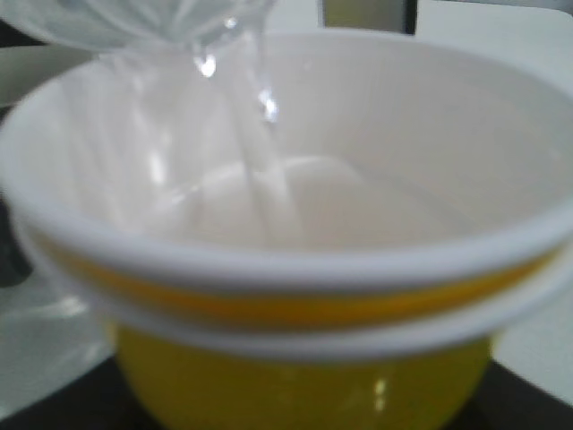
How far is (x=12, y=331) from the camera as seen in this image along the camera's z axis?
0.186 meters

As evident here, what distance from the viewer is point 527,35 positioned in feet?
1.432

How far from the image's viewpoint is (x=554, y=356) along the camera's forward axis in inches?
6.83

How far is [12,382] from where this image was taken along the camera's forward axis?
6.66 inches

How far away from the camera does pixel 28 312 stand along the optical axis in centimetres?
19.3
